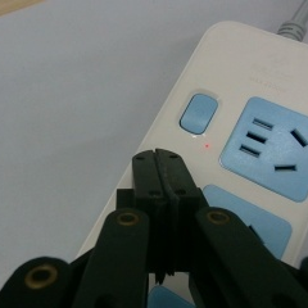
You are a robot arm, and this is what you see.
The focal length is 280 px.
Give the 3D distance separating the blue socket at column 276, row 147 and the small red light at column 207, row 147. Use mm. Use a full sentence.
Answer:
The distance of the blue socket at column 276, row 147 from the small red light at column 207, row 147 is about 26 mm.
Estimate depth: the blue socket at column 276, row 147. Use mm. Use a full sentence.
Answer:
As far as I can tell, the blue socket at column 276, row 147 is 112 mm from the camera.
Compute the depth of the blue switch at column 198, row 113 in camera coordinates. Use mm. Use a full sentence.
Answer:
The depth of the blue switch at column 198, row 113 is 119 mm.
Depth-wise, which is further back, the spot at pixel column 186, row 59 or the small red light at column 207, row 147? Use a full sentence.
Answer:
Out of the spot at pixel column 186, row 59 and the small red light at column 207, row 147, the one further from the camera is the spot at pixel column 186, row 59.
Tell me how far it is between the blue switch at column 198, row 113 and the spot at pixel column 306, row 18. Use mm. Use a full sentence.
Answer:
The actual distance between the blue switch at column 198, row 113 and the spot at pixel column 306, row 18 is close to 77 mm.
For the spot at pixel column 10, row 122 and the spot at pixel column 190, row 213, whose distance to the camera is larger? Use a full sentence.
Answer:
Out of the spot at pixel column 10, row 122 and the spot at pixel column 190, row 213, the one further from the camera is the spot at pixel column 10, row 122.
